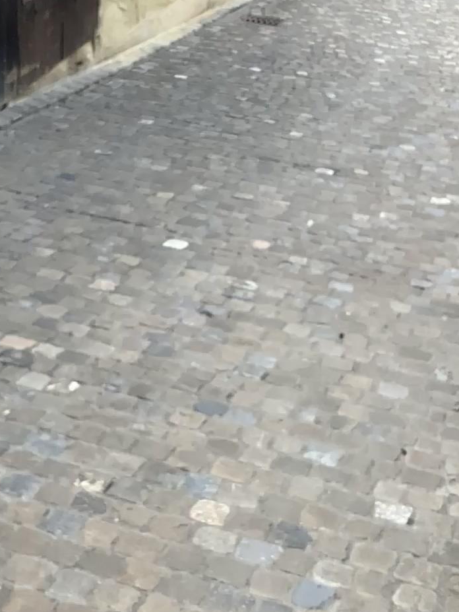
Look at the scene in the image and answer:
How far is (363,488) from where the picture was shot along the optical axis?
2748 millimetres

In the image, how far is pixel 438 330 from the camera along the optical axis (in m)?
3.80

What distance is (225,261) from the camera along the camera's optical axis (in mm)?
4244

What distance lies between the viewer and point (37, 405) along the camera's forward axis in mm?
2964

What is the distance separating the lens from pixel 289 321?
3.77m

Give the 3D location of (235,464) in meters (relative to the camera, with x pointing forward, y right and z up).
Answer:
(2.79, 0.02, -0.42)

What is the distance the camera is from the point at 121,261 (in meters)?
4.11

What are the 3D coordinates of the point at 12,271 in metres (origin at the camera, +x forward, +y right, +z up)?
(3.90, -0.80, 0.13)

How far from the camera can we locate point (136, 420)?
2955mm

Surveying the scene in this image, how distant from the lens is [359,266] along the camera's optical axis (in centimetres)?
434

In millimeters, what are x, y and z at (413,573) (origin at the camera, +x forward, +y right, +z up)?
(2423, 418, -608)

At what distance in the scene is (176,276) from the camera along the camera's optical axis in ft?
13.2
